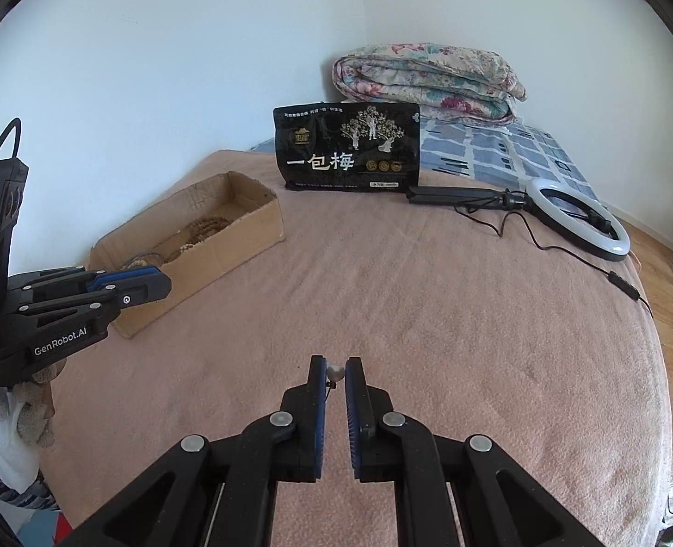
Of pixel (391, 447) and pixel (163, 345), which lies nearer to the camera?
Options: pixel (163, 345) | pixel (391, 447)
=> pixel (391, 447)
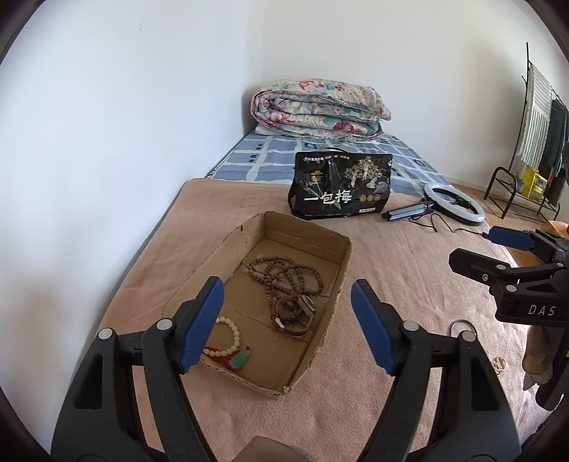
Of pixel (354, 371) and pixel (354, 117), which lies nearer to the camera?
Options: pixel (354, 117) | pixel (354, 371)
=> pixel (354, 371)
